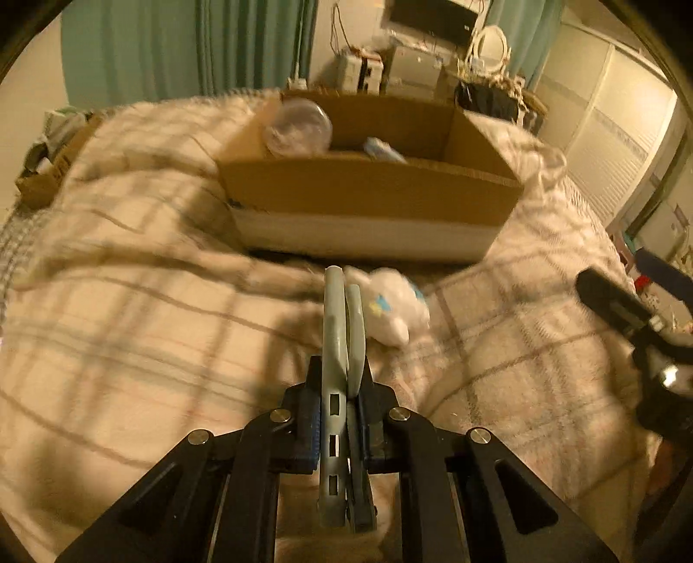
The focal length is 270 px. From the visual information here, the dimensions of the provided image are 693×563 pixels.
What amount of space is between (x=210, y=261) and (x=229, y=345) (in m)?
0.064

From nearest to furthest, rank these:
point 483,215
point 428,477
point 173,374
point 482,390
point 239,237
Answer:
point 428,477, point 173,374, point 482,390, point 483,215, point 239,237

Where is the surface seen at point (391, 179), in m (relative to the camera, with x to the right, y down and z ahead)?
(0.034, -0.073, 0.153)

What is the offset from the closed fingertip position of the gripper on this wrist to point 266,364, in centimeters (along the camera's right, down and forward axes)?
(-3.8, 0.2, 0.8)

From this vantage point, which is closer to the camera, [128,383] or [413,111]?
[128,383]

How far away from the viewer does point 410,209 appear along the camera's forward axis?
0.172m

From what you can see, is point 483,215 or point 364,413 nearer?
point 364,413

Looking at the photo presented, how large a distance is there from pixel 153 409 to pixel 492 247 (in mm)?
289

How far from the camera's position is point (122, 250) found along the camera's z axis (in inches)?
5.20

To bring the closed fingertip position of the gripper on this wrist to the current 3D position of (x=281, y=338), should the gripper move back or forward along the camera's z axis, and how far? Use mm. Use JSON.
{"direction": "forward", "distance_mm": 27}

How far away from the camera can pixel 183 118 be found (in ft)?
0.871

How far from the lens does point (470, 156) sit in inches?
8.73

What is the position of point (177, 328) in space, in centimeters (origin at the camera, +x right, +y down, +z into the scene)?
(-8.5, 1.7, 12.4)

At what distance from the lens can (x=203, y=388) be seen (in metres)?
0.110

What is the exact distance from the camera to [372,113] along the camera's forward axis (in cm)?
26.3

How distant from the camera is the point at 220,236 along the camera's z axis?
20.1 centimetres

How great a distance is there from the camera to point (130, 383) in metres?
0.090

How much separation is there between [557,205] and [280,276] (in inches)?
13.62

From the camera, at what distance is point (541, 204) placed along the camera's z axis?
0.797 ft

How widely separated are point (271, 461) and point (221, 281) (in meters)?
0.137

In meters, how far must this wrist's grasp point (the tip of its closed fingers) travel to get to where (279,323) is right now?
0.053

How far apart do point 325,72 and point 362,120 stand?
2117 mm

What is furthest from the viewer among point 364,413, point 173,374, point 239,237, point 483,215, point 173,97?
point 173,97

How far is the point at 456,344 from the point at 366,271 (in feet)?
0.301

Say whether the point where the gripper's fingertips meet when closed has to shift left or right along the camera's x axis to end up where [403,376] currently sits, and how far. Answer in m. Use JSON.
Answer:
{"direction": "right", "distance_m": 0.045}

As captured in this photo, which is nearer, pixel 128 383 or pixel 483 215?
pixel 128 383

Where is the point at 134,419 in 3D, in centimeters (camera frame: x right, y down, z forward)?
(-8.9, 5.4, 8.3)
